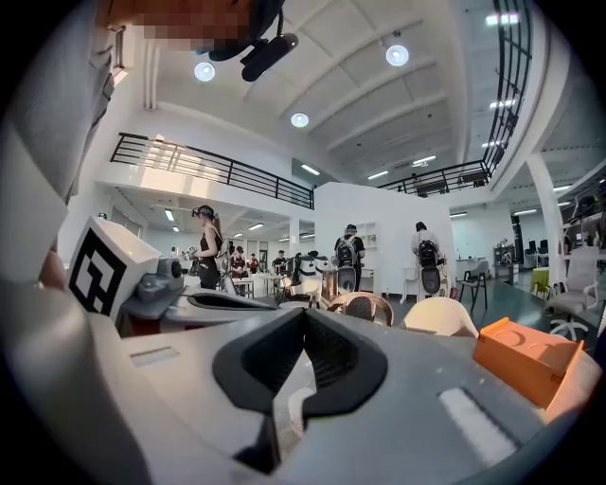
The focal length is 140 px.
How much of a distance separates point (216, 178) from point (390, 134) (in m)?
6.688

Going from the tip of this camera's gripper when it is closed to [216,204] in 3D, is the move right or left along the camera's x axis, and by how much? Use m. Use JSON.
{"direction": "left", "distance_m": 2.315}

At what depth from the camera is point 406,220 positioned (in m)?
2.909

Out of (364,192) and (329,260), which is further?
(329,260)

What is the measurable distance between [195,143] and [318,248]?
4.797m

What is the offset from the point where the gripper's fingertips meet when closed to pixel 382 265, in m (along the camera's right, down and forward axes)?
(1.820, 0.610, 3.088)

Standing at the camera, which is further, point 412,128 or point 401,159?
point 401,159

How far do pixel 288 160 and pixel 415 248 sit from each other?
4833mm

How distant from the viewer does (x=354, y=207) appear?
385.9cm

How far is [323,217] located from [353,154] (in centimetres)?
411.2

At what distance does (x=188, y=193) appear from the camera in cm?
254.9

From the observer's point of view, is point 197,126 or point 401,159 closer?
point 197,126

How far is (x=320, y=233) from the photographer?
474.4cm

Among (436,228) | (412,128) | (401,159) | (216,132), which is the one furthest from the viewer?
(401,159)

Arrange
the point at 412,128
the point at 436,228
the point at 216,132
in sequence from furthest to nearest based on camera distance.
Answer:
the point at 412,128, the point at 216,132, the point at 436,228

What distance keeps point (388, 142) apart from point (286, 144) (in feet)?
14.495

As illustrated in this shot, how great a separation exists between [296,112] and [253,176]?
308.2 cm

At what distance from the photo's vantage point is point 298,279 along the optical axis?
10.701 ft

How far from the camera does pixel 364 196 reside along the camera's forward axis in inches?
144.83

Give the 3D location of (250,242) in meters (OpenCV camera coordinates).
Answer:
(-3.156, 0.267, 7.719)

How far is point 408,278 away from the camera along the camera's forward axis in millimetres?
2512

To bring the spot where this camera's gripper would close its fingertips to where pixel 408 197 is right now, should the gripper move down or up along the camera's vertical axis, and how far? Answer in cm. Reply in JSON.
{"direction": "up", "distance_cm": 101.3}

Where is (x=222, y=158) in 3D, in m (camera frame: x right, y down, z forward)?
(-2.230, -2.120, 3.216)

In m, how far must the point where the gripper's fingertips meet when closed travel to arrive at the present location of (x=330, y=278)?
3.787

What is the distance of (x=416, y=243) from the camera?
86.03 inches

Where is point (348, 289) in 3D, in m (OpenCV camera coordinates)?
(0.651, 0.791, 2.096)

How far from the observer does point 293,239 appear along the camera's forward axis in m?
4.522
